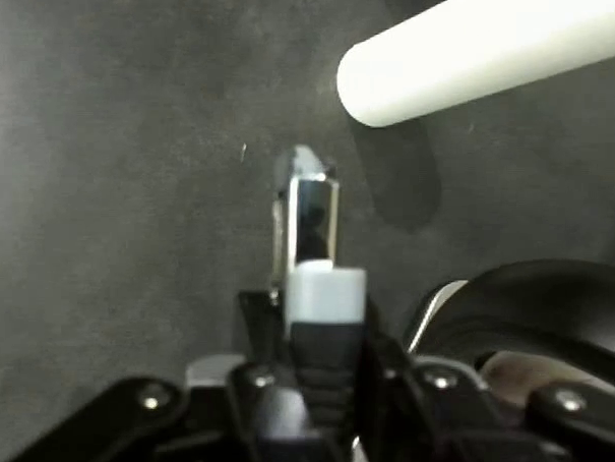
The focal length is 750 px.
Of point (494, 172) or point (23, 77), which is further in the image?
point (494, 172)

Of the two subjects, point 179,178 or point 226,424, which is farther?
point 179,178

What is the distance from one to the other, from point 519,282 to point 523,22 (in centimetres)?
11.0

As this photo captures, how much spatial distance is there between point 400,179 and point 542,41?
6.10 inches

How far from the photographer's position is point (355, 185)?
1.505 ft

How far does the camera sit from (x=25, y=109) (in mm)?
358

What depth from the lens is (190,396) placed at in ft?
0.411

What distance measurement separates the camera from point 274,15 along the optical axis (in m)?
0.438

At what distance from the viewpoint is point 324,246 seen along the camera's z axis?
161mm

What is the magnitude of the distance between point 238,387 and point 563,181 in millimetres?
468

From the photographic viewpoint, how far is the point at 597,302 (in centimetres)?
28.8

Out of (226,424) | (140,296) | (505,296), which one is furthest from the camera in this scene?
(140,296)

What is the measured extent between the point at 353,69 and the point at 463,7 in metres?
0.087

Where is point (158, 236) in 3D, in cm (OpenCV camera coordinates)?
(-7.9, 0.3, 39.0)

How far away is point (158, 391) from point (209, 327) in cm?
28.9

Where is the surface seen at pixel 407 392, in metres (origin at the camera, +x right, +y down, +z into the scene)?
(0.017, 0.028, 0.133)

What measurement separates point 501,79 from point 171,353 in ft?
0.685

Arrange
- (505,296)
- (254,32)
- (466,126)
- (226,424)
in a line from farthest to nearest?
(466,126)
(254,32)
(505,296)
(226,424)

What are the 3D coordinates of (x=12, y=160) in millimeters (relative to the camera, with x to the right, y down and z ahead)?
(-145, -36, 353)

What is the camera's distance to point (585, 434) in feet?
0.396

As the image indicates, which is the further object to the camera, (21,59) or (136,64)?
(136,64)

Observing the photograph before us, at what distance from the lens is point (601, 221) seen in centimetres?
56.6

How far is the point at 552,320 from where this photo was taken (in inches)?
11.57
